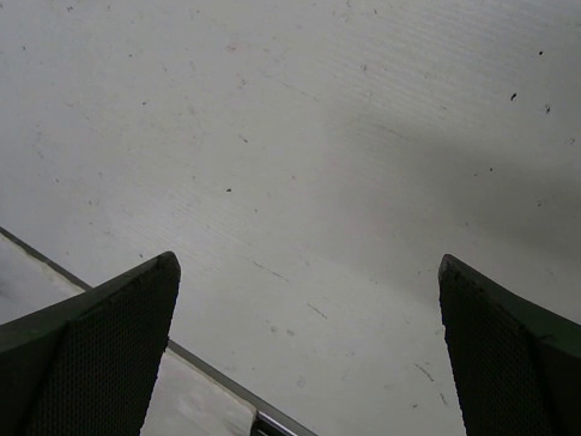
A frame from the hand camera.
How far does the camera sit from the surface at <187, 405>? 19.8 in
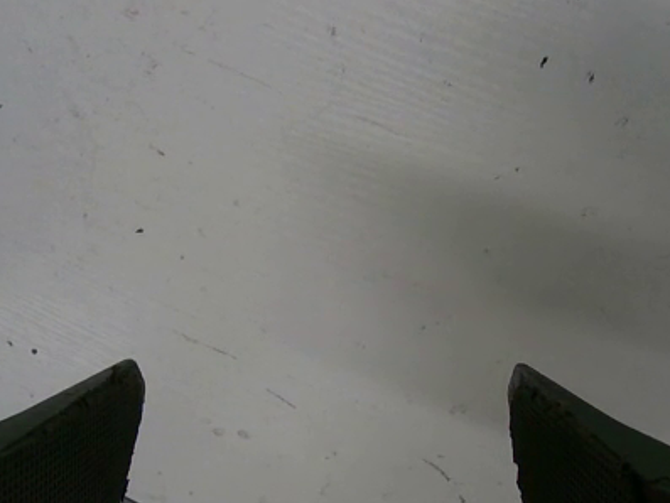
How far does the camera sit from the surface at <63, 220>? 12.3 in
